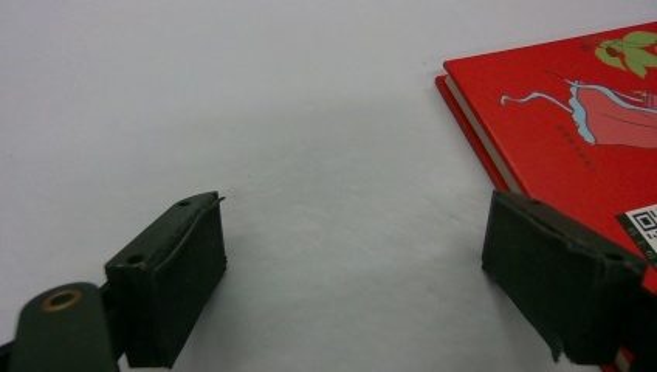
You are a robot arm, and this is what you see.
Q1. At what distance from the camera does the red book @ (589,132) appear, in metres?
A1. 0.110 metres

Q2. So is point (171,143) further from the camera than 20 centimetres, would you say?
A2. no

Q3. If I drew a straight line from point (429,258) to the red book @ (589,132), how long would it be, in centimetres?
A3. 6.9 centimetres

